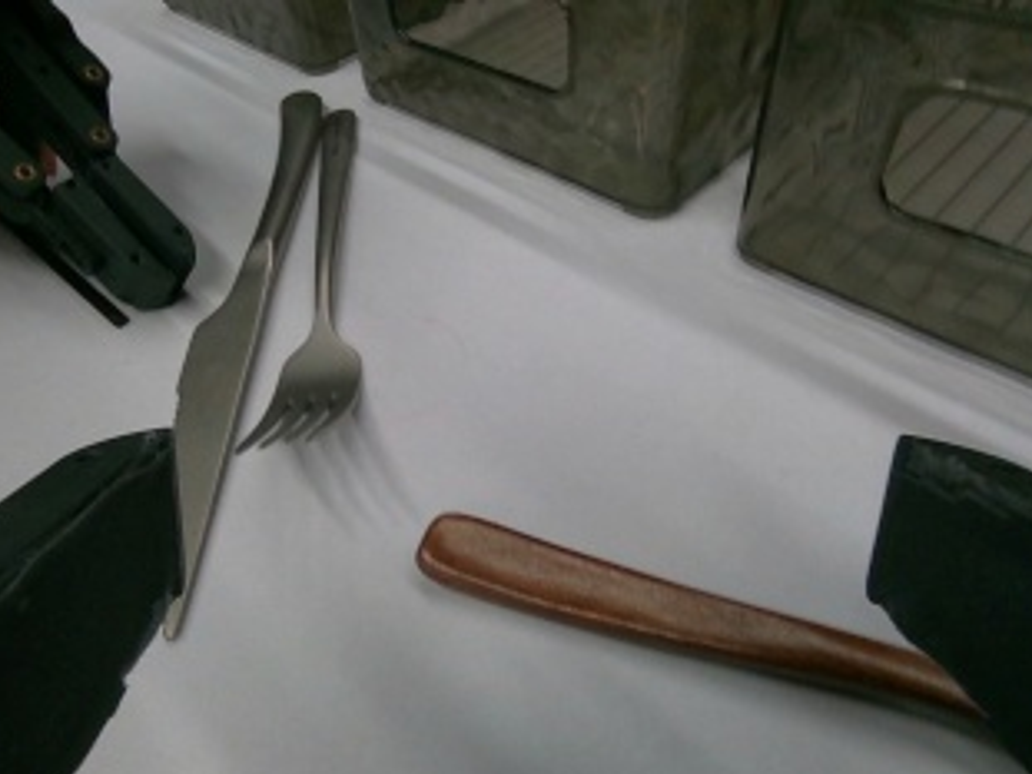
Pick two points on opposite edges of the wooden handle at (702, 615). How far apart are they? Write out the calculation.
Physical size ≈ 1.1 cm
Edge pixels: (692, 648), (710, 591)
Size in the image = √((710 - 692)² + (648 - 591)²) = 60 px
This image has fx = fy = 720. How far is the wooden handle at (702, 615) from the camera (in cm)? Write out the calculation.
Distance from the camera = focal length × physical size / size in the image = 720 × 1.1 / 60 = 13.2 cm
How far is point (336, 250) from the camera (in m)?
0.236
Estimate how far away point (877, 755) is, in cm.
12.3
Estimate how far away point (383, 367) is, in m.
0.199
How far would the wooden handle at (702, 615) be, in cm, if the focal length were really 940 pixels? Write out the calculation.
Distance from the camera = focal length × physical size / size in the image = 940 × 1.1 / 60 = 17.2 cm
